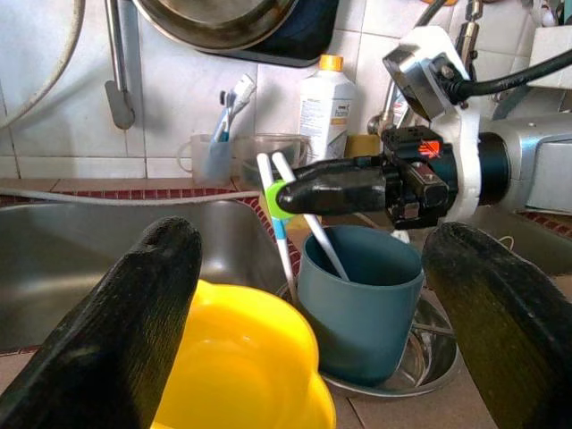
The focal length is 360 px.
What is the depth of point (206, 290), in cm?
24.7
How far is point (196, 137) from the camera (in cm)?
59.9
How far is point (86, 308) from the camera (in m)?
0.061
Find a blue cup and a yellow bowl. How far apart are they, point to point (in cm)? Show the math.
Blue cup: pixel (357, 299), depth ≈ 21.0 cm
Yellow bowl: pixel (232, 366), depth ≈ 22.7 cm
Offset across the image ≈ 8.9 cm
Depth offset = 22.7 - 21.0 = 1.7 cm
Distance = sqrt(offset across the image^2 + depth offset^2) = sqrt(8.9^2 + 1.7^2) = 9.1 cm
